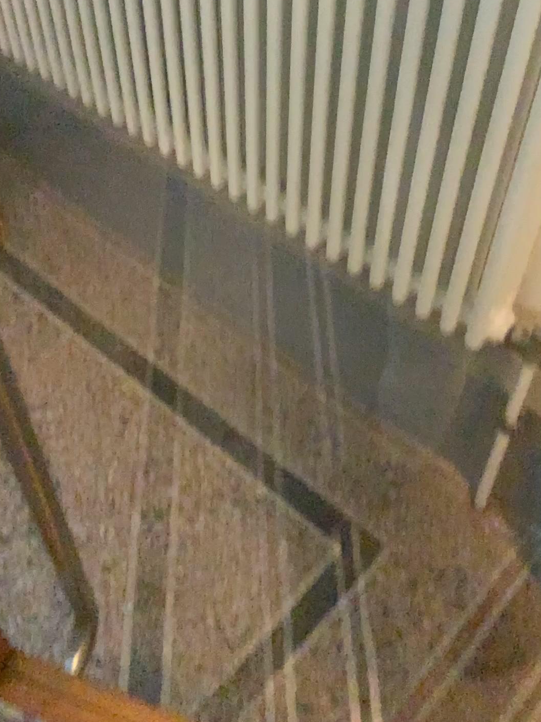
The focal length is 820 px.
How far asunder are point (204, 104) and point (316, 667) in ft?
3.13

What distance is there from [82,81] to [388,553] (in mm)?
1085

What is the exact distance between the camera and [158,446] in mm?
1621

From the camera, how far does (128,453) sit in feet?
5.29

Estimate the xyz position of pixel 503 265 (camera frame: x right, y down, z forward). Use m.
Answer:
(0.31, -0.13, 1.07)

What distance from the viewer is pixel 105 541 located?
150 centimetres

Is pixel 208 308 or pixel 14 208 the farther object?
pixel 14 208

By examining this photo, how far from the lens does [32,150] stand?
2.12 m

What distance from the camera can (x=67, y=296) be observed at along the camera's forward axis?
6.19 ft

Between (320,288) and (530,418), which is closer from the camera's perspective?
(530,418)

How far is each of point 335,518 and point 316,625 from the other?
201mm

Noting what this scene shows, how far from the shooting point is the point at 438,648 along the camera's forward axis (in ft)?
4.51

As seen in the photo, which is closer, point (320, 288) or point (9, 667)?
point (9, 667)

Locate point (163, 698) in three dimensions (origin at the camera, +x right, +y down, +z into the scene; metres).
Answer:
(-0.17, 0.53, 1.33)

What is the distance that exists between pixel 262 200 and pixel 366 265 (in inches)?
11.4

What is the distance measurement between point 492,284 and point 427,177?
0.78 ft

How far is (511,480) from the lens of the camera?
1510 millimetres

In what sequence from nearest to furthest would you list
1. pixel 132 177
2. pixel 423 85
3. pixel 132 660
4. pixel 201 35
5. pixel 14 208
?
pixel 423 85 < pixel 201 35 < pixel 132 660 < pixel 132 177 < pixel 14 208

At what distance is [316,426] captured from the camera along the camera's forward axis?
164cm

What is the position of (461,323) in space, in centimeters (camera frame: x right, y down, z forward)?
(27, -5, 115)

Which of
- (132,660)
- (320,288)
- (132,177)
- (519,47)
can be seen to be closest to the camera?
(519,47)

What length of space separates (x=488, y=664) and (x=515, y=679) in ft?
0.15

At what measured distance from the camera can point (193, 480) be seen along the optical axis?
158 cm
